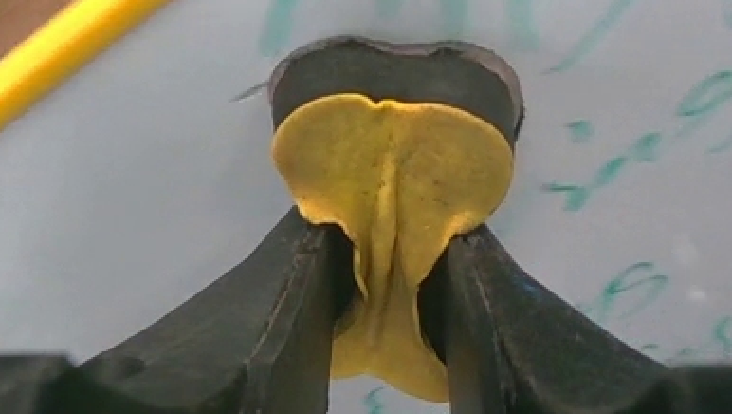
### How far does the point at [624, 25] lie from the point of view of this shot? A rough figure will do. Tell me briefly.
Depth: 13cm.

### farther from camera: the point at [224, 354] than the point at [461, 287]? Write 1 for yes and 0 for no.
0

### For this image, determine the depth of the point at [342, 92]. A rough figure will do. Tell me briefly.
12cm or so.

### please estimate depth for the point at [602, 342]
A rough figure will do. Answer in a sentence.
The camera is 9cm from the point at [602, 342].

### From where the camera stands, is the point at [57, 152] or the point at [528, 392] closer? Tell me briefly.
The point at [528, 392].

